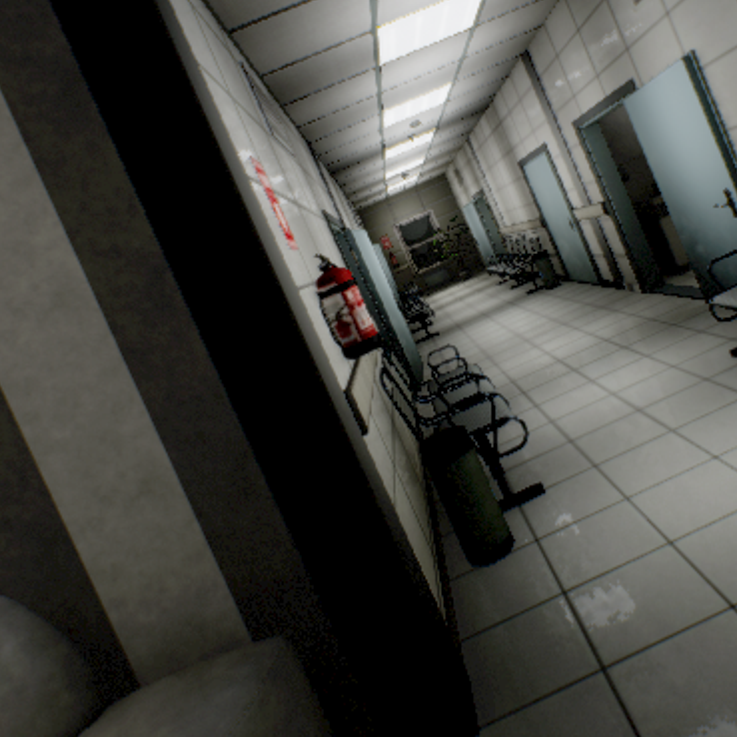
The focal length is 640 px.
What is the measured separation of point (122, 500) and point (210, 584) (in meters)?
0.40

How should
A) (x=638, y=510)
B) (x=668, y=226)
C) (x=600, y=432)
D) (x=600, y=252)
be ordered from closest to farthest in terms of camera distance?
(x=638, y=510) → (x=600, y=432) → (x=668, y=226) → (x=600, y=252)

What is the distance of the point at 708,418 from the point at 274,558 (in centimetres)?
265

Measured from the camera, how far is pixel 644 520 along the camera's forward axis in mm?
3005

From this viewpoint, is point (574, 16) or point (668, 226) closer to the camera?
point (574, 16)

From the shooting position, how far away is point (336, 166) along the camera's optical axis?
10.2 metres

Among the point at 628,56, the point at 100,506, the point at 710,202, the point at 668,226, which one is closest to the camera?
the point at 100,506

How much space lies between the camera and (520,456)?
4.40 m

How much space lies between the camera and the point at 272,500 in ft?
7.41

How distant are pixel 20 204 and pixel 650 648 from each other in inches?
101

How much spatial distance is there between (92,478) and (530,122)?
8.04 metres

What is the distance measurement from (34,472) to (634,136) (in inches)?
300

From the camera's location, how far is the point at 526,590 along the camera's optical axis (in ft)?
9.72

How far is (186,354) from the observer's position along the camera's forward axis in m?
2.18

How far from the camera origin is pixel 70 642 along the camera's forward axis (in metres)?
2.36

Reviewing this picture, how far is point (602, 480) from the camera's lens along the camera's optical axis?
140 inches

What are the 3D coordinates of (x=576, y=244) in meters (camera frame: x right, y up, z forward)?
(3.10, 1.85, 9.04)

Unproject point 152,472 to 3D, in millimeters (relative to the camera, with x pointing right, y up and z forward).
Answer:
(-689, -316, 2257)

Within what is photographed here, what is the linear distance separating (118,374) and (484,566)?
2024mm

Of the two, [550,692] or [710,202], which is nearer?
[550,692]

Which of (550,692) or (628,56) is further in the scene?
(628,56)

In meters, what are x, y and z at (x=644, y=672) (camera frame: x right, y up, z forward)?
(0.93, -0.98, 2.22)

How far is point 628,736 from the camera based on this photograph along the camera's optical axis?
2037mm
